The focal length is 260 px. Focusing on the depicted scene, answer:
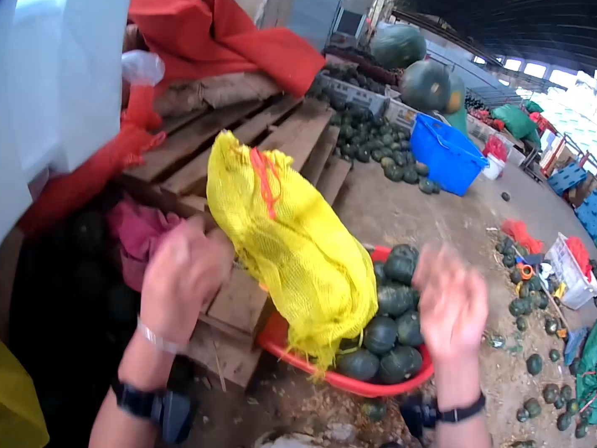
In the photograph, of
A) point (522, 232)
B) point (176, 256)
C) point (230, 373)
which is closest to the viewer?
point (176, 256)

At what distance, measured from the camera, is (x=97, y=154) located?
0.49m

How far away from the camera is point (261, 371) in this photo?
59.3 centimetres

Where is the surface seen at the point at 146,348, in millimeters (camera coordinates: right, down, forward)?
(-156, 123, 204)

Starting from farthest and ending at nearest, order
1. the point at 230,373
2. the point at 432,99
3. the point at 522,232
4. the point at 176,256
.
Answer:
1. the point at 522,232
2. the point at 230,373
3. the point at 432,99
4. the point at 176,256

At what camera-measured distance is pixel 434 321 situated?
0.831ft

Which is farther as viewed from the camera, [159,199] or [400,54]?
[159,199]

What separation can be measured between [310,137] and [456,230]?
1.00 m

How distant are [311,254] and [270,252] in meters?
0.08

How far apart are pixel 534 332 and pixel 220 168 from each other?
1513 mm

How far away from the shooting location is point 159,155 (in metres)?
0.57

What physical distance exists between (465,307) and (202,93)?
848mm

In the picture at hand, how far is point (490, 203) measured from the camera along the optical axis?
1606mm

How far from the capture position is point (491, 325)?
2.706ft

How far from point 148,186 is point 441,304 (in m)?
0.58

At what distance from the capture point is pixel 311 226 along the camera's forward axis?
523 millimetres

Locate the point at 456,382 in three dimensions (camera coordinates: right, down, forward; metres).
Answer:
(0.179, 0.186, 0.216)

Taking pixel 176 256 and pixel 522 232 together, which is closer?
pixel 176 256

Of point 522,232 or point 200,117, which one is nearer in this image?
point 200,117

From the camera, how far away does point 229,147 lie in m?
0.52

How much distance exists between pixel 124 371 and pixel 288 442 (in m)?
0.48

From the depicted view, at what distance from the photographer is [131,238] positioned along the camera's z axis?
42.7 centimetres

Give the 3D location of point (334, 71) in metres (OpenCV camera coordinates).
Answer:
(0.301, -1.388, 2.039)
